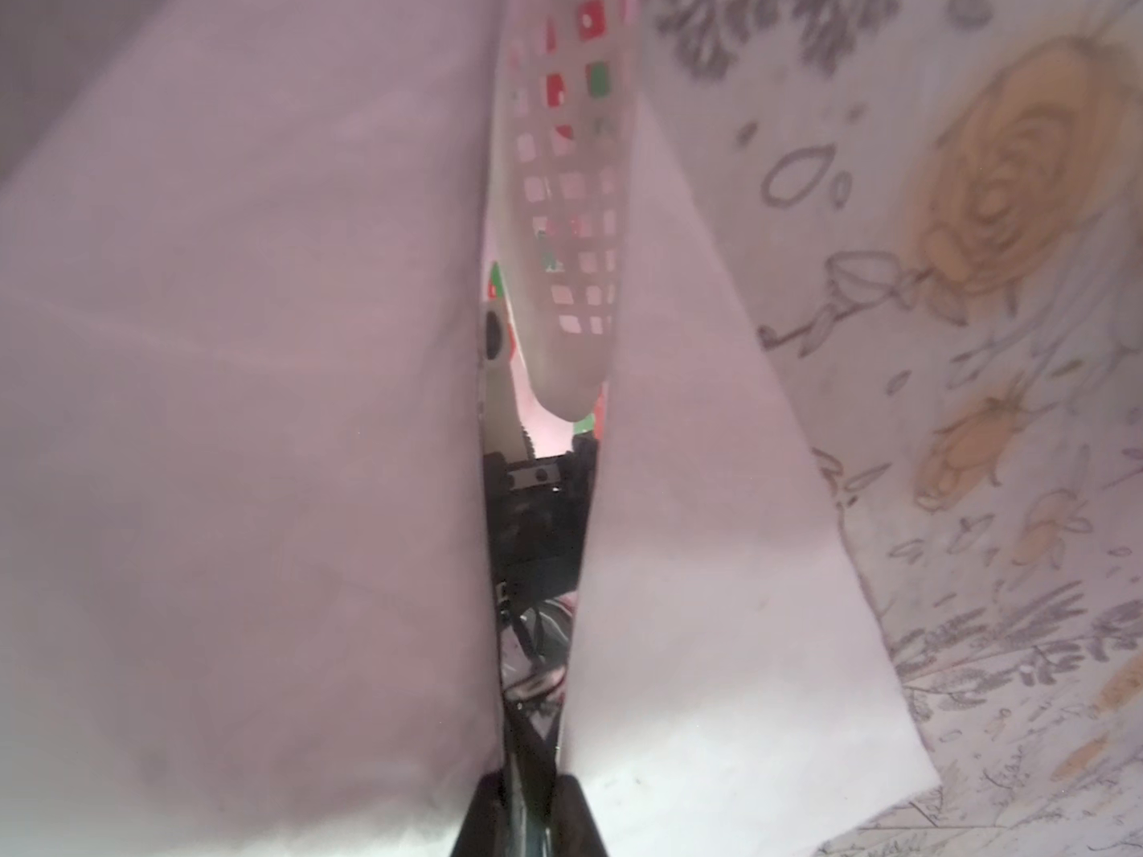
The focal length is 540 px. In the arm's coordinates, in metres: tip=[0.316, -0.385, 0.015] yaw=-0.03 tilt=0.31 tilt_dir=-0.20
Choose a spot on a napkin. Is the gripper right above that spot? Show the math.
Napkin: at (157, 490)
Where the gripper would land: (520, 791)
Gap right in the image ~ -0.038 m
Gap up in the image ~ 0.064 m
Image right, in the arm's axes = (cos(yaw), sin(yaw)) = (cos(-0.03), sin(-0.03)) = (1.000, -0.030)
Image up, in the arm's axes = (-sin(yaw), cos(yaw)) = (0.030, 1.000)
Move = gap right * image right + gap up * image up = -0.038 * (1.000, -0.030) + 0.064 * (0.030, 1.000) = (-0.036, 0.065) m
Target = tip + move = (0.316, -0.385) + (-0.036, 0.065) = (0.280, -0.320) m
Distance to move = sqrt((-0.036)**2 + 0.065**2) = 0.074 m
Lined up (within 0.02 m)? 0.074 >= 0.02, so no
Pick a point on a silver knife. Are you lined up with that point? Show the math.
Silver knife: at (549, 339)
Where the gripper would land: (520, 791)
Gap right in the image ~ 0.003 m
Gap up in the image ~ 0.075 m
Image right, in the arm's axes = (cos(yaw), sin(yaw)) = (cos(-0.03), sin(-0.03)) = (1.000, -0.030)
Image up, in the arm's axes = (-sin(yaw), cos(yaw)) = (0.030, 1.000)
Move = gap right * image right + gap up * image up = 0.003 * (1.000, -0.030) + 0.075 * (0.030, 1.000) = (0.005, 0.075) m
Target = tip + move = (0.316, -0.385) + (0.005, 0.075) = (0.321, -0.310) m
Distance to move = sqrt(0.005**2 + 0.075**2) = 0.075 m
Lined up (within 0.02 m)? 0.075 >= 0.02, so no
